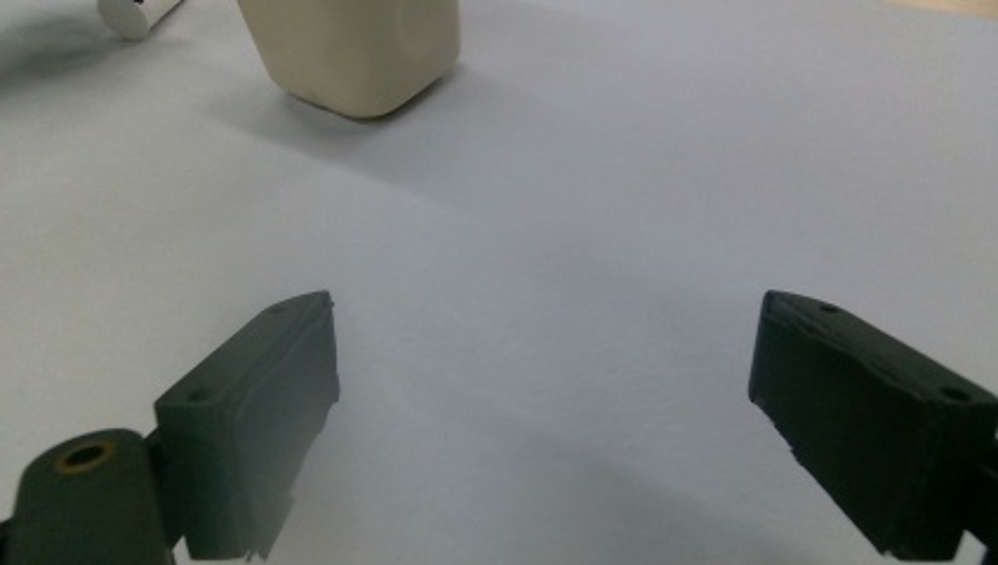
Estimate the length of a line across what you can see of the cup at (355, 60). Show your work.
True span ≈ 9.3 cm
Edge pixels: (262, 60), (457, 60)
Span in pixels = 457 − 262 = 195 px
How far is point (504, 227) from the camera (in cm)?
19.8
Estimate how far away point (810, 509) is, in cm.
12.9
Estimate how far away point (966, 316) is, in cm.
16.3
